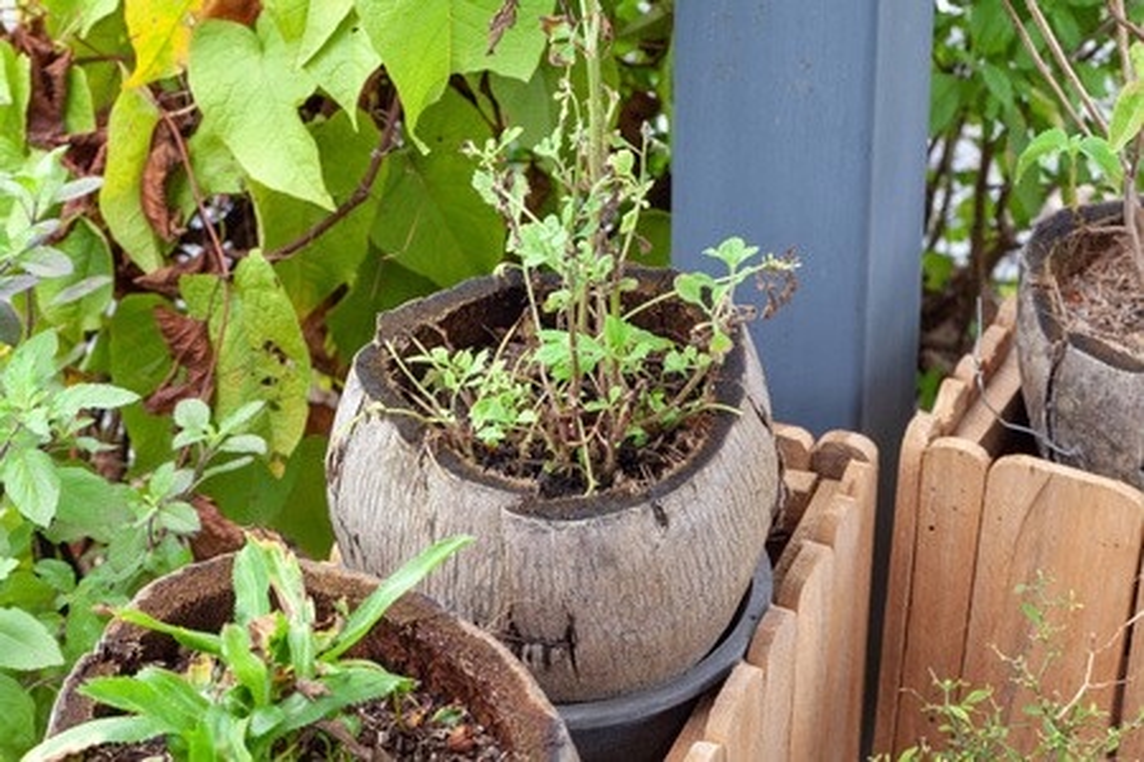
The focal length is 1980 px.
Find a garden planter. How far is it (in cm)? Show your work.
Pixel: (565, 549)
Opposite edges: (336, 427), (748, 585)
Size in pixels = sqrt((748 - 336)**2 + (585 - 427)**2) = 441 px
True size ~ 19.4 cm
Depth = focal length * true size / size in pixels = 1980 * 19.4 / 441 = 87.1 cm
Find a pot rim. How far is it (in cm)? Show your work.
Pixel: (517, 488)
Opposite edges: (354, 361), (766, 422)
Size in pixels = sqrt((766 - 354)**2 + (422 - 361)**2) = 416 px
True size ~ 19.3 cm
Depth = focal length * true size / size in pixels = 1980 * 19.3 / 416 = 91.9 cm
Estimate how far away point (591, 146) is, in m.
0.88
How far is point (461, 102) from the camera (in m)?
1.17
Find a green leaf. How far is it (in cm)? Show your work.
Pixel: (258, 351)
Opposite edges: (237, 267), (280, 473)
Size in pixels = sqrt((280 - 237)**2 + (473 - 267)**2) = 210 px
True size ~ 11.9 cm
Depth = focal length * true size / size in pixels = 1980 * 11.9 / 210 = 112.2 cm
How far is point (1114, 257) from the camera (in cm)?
111.5
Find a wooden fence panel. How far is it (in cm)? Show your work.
Pixel: (941, 575)
Opposite edges: (908, 745), (959, 440)
Size in pixels = sqrt((959 - 908)**2 + (745 - 440)**2) = 309 px
True size ~ 16.8 cm
Depth = focal length * true size / size in pixels = 1980 * 16.8 / 309 = 107.7 cm
